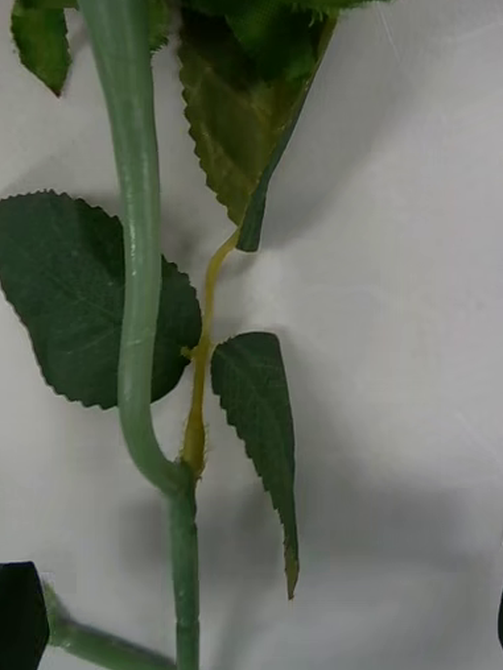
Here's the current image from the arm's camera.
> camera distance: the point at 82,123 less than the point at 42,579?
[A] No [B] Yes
B
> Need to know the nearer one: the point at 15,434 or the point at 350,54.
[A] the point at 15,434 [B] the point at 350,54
B
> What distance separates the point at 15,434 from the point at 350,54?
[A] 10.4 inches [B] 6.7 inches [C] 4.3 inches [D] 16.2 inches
C
